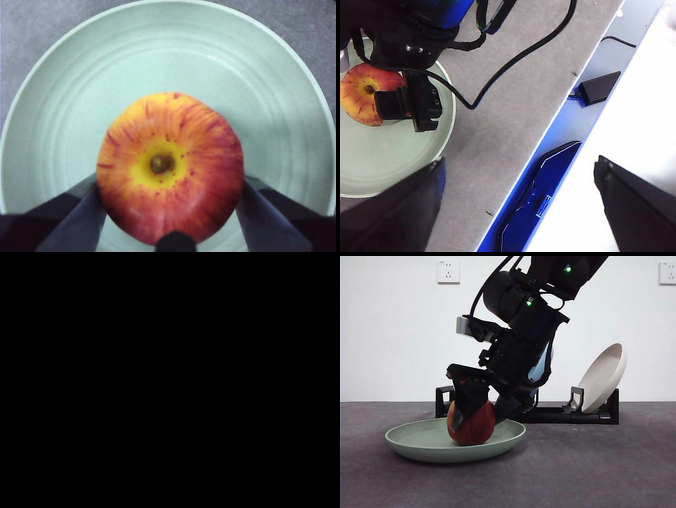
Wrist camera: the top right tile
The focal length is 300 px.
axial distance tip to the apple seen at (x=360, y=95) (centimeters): 19.9
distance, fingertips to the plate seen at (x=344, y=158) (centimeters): 31.1
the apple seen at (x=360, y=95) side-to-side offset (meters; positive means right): -0.175
